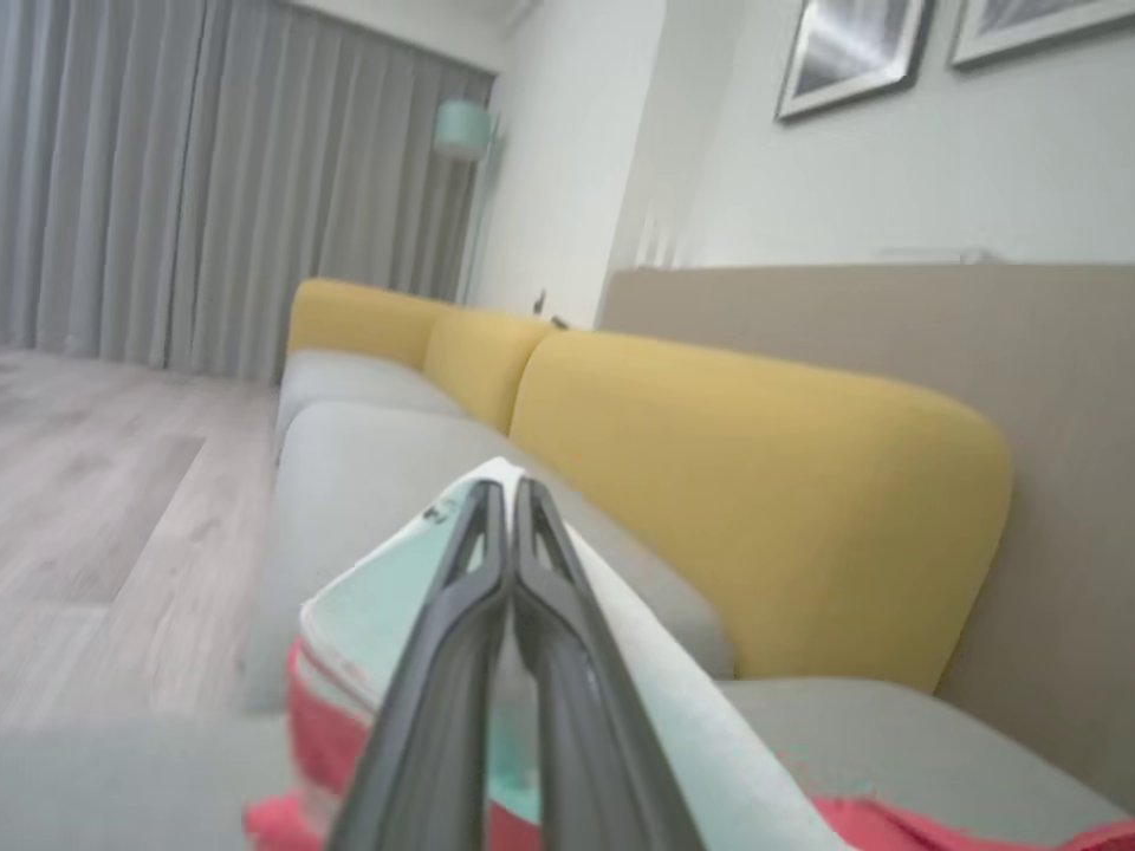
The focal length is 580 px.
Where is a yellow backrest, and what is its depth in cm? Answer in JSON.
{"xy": [808, 480], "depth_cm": 72.3}
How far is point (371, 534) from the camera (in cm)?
71.0
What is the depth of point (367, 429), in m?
1.228
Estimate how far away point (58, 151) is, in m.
2.725
